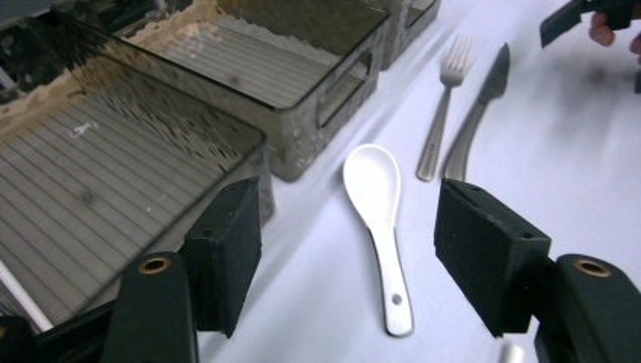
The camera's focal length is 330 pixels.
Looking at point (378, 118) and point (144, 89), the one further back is point (378, 118).
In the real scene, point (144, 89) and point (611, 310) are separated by 10.8 inches, point to point.
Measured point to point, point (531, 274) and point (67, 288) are 10.2 inches apart.
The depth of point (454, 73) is 13.6 inches.
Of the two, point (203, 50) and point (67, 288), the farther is point (203, 50).
